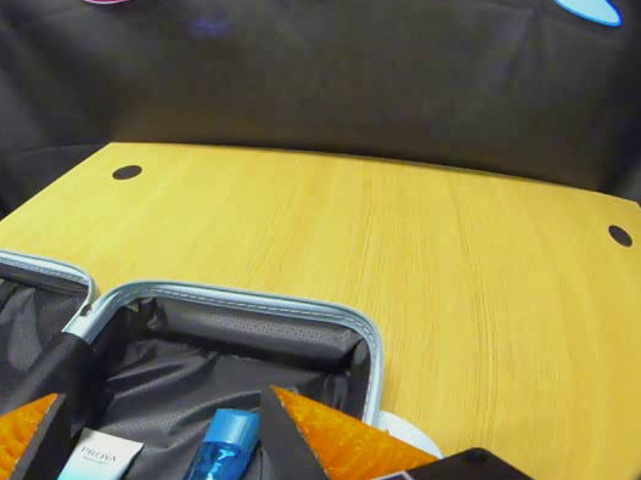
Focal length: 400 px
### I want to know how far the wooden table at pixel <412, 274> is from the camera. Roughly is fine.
44 cm

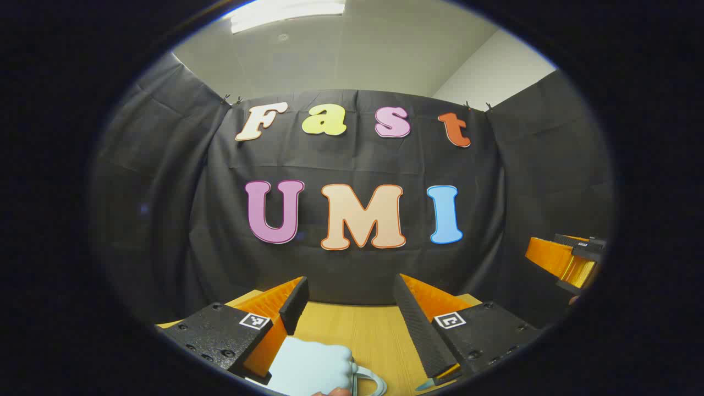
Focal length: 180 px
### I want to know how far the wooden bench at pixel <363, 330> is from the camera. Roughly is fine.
47 cm

